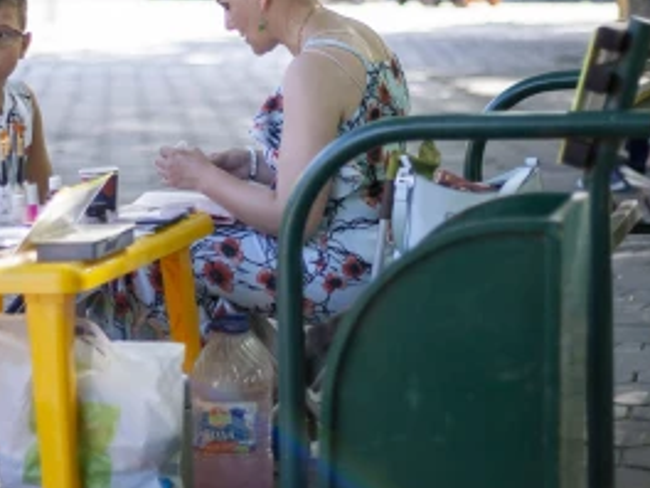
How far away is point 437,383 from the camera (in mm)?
3363

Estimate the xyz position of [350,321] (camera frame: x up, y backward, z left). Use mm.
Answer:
(-130, -3386, -43)

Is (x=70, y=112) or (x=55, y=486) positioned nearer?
(x=55, y=486)

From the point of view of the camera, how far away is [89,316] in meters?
5.03

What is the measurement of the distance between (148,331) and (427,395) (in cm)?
191

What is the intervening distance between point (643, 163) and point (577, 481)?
755 cm

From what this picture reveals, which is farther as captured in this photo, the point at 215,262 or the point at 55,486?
the point at 215,262

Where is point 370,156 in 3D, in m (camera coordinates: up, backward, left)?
(0.22, -5.09, -0.11)

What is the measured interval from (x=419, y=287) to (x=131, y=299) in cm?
191

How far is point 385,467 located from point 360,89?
1.67m

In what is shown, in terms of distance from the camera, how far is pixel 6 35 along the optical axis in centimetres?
523

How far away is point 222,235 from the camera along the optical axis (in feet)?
16.8

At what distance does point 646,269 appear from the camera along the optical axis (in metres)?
8.50

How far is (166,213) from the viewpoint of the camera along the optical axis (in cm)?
492

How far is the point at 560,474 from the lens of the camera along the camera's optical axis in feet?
10.9

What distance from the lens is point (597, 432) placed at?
3.95 m

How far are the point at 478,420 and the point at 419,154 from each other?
3.77 ft

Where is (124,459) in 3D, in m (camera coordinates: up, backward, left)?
(-0.44, -4.17, 0.41)

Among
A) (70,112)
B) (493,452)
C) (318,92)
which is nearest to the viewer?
(493,452)

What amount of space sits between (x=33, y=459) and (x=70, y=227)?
1.64 feet

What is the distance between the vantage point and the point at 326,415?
135 inches

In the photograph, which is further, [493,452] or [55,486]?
[55,486]

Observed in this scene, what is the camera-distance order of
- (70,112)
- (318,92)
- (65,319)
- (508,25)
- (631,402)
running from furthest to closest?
1. (508,25)
2. (70,112)
3. (631,402)
4. (318,92)
5. (65,319)
